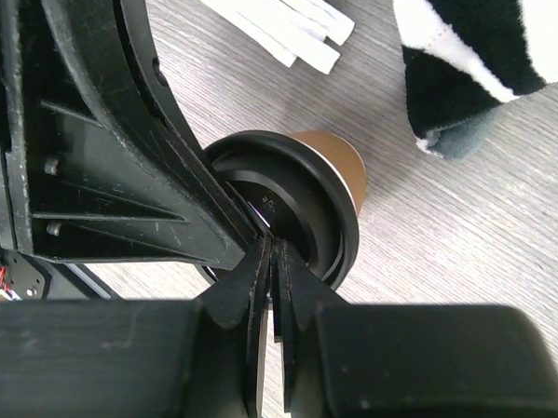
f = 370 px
[request] How far is the spot at <410, 155> from where the picture was taken?
A. 11.8 cm B. 22.1 cm
[reply] B
[request] From the camera's point of view, which is nearer: the spot at <497, 207> or the spot at <55, 289>?
A. the spot at <497, 207> B. the spot at <55, 289>
[reply] A
[request] Tell me which of the spot at <520, 165> and the spot at <101, 53> sits nearer to the lens.
A. the spot at <101, 53> B. the spot at <520, 165>
[reply] A
[request] Find the distance between the spot at <216, 59> and the camera.
A. 200.9 cm B. 50.3 cm C. 100.5 cm D. 25.2 cm
[reply] D
[request] In this picture, how far from the camera is the spot at <418, 288>?
A. 13.0 cm B. 6.8 cm C. 24.7 cm
[reply] C
[request] In three-dimensional space, how far apart are the spot at <55, 289> and the spot at <101, 53>?
A. 81.0 cm B. 277.9 cm C. 43.8 cm D. 150.1 cm
[reply] C
